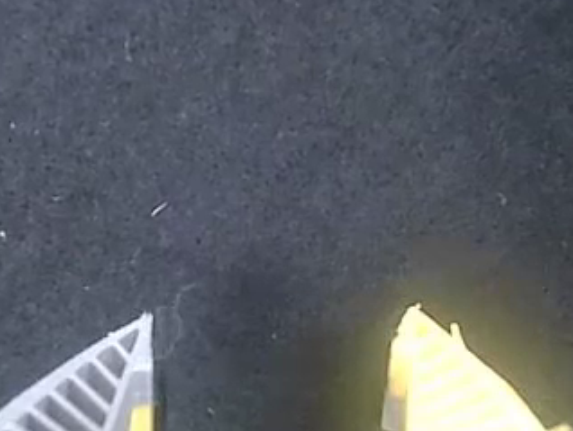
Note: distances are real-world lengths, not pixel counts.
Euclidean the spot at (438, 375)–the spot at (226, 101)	55 millimetres
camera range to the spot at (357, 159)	139 millimetres
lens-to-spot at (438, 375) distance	116 millimetres
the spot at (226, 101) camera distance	134 millimetres
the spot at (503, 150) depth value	142 millimetres
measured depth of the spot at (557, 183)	145 millimetres
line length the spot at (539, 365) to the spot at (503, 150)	43 millimetres
